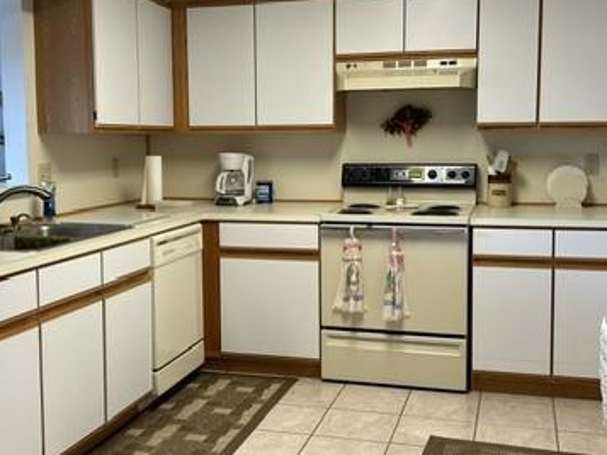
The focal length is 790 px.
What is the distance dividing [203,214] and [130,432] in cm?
124

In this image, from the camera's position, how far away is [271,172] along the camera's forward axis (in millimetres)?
4857

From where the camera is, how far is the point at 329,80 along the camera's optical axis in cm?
436

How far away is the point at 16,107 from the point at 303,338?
186 centimetres

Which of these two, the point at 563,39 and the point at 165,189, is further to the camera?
the point at 165,189

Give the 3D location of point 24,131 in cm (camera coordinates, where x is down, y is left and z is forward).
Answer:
(-46, 133, 372)

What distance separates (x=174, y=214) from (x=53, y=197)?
0.70m

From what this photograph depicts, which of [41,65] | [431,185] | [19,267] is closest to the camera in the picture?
[19,267]

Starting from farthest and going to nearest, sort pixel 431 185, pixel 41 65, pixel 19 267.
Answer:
pixel 431 185 → pixel 41 65 → pixel 19 267

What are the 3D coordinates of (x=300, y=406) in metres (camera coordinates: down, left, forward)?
(0.87, 0.02, 3.84)

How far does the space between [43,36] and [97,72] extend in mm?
329

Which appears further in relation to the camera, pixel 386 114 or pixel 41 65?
pixel 386 114

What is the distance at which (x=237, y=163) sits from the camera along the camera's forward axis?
4.64 meters

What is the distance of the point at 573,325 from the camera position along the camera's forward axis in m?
3.87

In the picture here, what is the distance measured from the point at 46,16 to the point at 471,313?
8.34 feet

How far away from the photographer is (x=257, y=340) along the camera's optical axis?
4286 millimetres

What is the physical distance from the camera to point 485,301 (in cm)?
394

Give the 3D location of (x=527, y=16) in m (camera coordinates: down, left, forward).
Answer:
(-1.09, -1.15, 4.08)

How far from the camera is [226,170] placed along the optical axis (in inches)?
183

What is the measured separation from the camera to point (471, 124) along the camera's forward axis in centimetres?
450

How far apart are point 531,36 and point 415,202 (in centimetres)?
110

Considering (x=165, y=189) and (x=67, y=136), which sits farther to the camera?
(x=165, y=189)

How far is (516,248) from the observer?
3.86m
